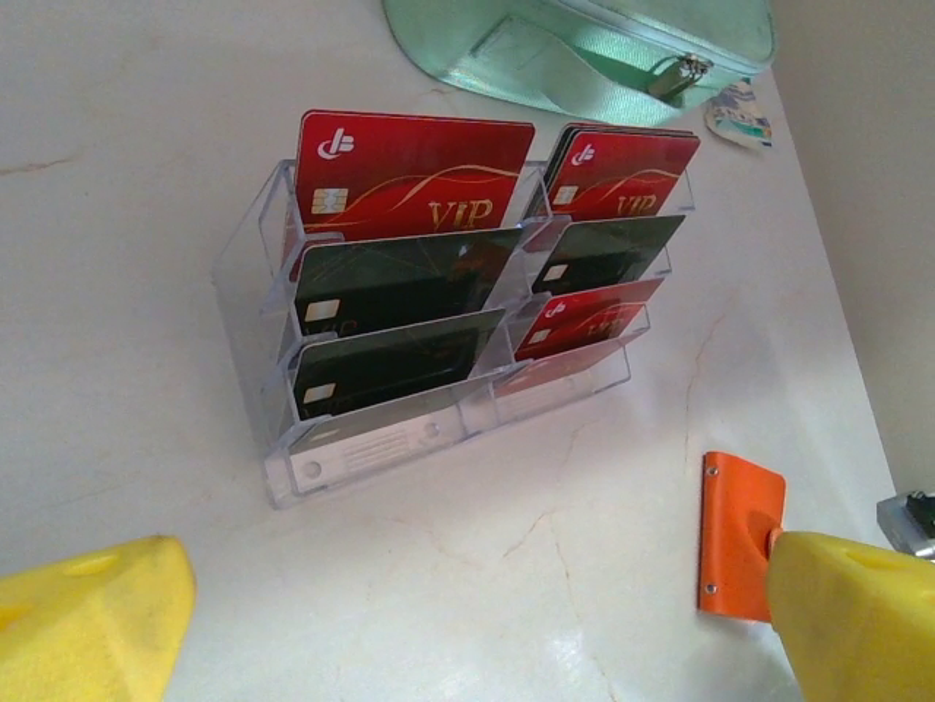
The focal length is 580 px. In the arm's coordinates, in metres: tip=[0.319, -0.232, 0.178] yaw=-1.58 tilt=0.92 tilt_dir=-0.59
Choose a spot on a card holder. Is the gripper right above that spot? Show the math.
Card holder: at (319, 452)
Where the gripper would land: (233, 539)
Offset right in the picture ≈ 0.032 m
Offset up in the picture ≈ 0.034 m
Picture right, in the arm's axes = (cos(yaw), sin(yaw)) = (cos(-1.58), sin(-1.58)) = (-0.009, -1.000)
Picture up, in the arm's axes = (-sin(yaw), cos(yaw)) = (1.000, -0.009)
Move = offset right * picture right + offset up * picture up = 0.032 * (-0.009, -1.000) + 0.034 * (1.000, -0.009) = (0.034, -0.032) m
Goal = tip + move = (0.319, -0.232) + (0.034, -0.032) = (0.353, -0.264) m
Length of the move = sqrt(0.034^2 + (-0.032)^2) = 0.047 m
Lined up (within 0.02 m)? 0.047 >= 0.02, so no
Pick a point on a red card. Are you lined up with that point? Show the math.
Red card: at (615, 174)
Where the gripper would land: (233, 539)
Offset right in the picture ≈ 0.114 m
Offset up in the picture ≈ 0.144 m
Picture right, in the arm's axes = (cos(yaw), sin(yaw)) = (cos(-1.58), sin(-1.58)) = (-0.009, -1.000)
Picture up, in the arm's axes = (-sin(yaw), cos(yaw)) = (1.000, -0.009)
Move = offset right * picture right + offset up * picture up = 0.114 * (-0.009, -1.000) + 0.144 * (1.000, -0.009) = (0.143, -0.115) m
Goal = tip + move = (0.319, -0.232) + (0.143, -0.115) = (0.462, -0.347) m
Length of the move = sqrt(0.143^2 + (-0.115)^2) = 0.184 m
Lined up (within 0.02 m)? 0.184 >= 0.02, so no
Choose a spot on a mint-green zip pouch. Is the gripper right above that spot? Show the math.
Mint-green zip pouch: at (621, 62)
Where the gripper would land: (233, 539)
Offset right in the picture ≈ 0.167 m
Offset up in the picture ≈ 0.253 m
Picture right, in the arm's axes = (cos(yaw), sin(yaw)) = (cos(-1.58), sin(-1.58)) = (-0.009, -1.000)
Picture up, in the arm's axes = (-sin(yaw), cos(yaw)) = (1.000, -0.009)
Move = offset right * picture right + offset up * picture up = 0.167 * (-0.009, -1.000) + 0.253 * (1.000, -0.009) = (0.251, -0.169) m
Goal = tip + move = (0.319, -0.232) + (0.251, -0.169) = (0.570, -0.401) m
Length of the move = sqrt(0.251^2 + (-0.169)^2) = 0.303 m
Lined up (within 0.02 m)? 0.303 >= 0.02, so no
